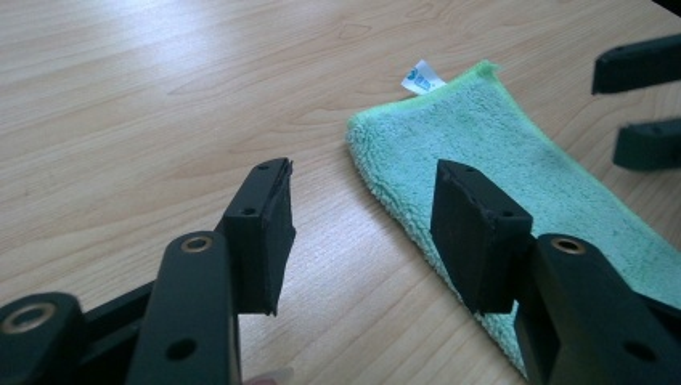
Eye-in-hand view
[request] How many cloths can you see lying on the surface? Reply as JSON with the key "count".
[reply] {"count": 1}
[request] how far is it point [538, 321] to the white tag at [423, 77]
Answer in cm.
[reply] 18.2 centimeters.
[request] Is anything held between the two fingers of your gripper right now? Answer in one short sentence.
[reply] No, the gripper's fingers are open and nothing is held between them.
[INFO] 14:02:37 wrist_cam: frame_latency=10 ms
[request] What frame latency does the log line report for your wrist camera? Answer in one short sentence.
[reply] The log line reports a frame latency of 10 ms.
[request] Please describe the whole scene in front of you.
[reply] A fluffy turquoise cloth with a green edge and a small white tag lies on a light wood-grain surface. My black gripper fingers are in the foreground, and more dark parts show at the right edge. Light reflects off the surface toward the upper left.
